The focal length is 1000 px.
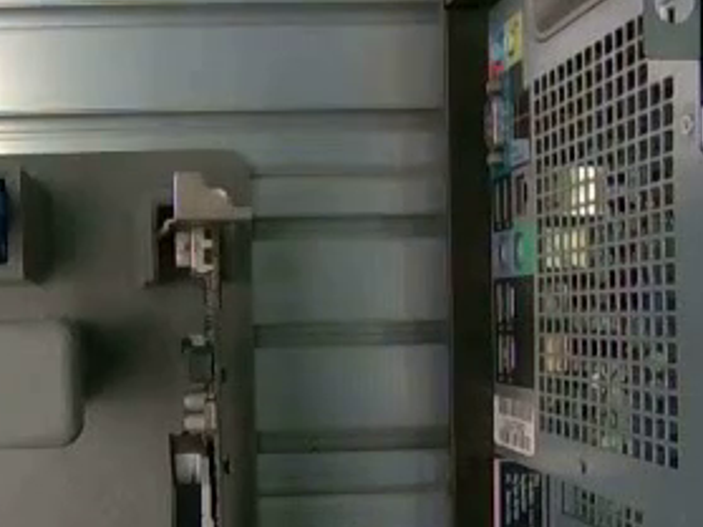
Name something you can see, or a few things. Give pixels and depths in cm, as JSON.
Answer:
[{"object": "tray", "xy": [59, 508], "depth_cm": 34.9}]

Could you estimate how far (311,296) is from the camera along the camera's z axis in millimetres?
376

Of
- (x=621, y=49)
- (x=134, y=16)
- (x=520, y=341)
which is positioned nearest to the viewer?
(x=621, y=49)

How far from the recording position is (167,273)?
33.3cm

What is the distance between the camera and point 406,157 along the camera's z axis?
384mm

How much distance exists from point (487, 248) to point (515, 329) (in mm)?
36

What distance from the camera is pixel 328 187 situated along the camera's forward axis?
0.38 meters

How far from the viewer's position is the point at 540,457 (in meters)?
0.33

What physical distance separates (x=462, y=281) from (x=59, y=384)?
0.19m

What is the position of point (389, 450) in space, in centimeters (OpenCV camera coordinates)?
(1.4, 7.1, 37.8)

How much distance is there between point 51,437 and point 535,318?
0.17 meters

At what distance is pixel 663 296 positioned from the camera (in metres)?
0.25

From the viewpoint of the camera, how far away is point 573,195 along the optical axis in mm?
307

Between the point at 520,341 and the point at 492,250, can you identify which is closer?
the point at 520,341

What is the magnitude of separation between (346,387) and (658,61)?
16.9cm

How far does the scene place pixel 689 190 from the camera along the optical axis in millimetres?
242

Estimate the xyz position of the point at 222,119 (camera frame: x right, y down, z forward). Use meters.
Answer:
(-0.048, -0.053, 0.373)

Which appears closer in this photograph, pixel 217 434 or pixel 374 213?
pixel 217 434
